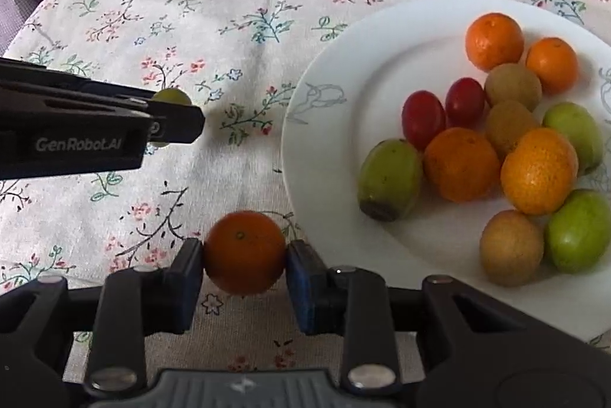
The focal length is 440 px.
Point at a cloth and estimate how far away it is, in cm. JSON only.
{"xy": [229, 25], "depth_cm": 29.5}
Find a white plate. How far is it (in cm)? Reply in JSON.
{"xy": [347, 102], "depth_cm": 21.2}
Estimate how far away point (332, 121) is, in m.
0.206
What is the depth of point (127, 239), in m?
0.211
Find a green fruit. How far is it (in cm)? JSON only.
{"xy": [580, 229], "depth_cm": 12.2}
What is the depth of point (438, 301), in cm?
7.7
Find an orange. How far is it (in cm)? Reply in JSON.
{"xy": [246, 248], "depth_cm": 13.0}
